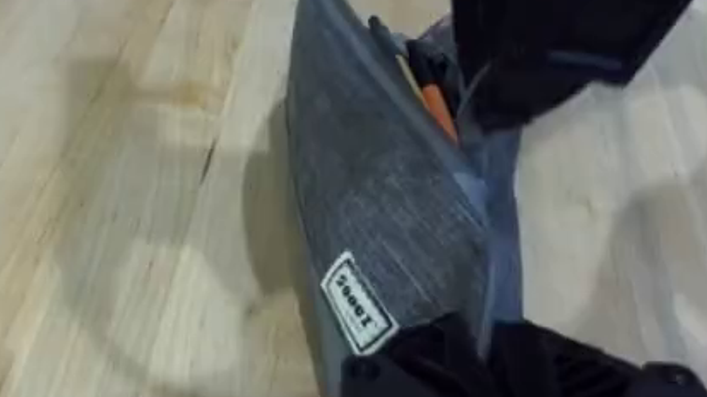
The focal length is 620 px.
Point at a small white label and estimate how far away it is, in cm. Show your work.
Location: (370, 327)
Edge pixels: (336, 317), (374, 292)
Apparent size = sqrt((374 - 336)^2 + (317 - 292)^2) = 45 px
Real size: about 1.8 cm
Distance from the camera = focal length * real size / apparent size = 620 * 1.8 / 45 = 24.8 cm
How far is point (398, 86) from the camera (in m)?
0.23
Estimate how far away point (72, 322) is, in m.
0.26
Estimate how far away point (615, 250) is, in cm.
33.8
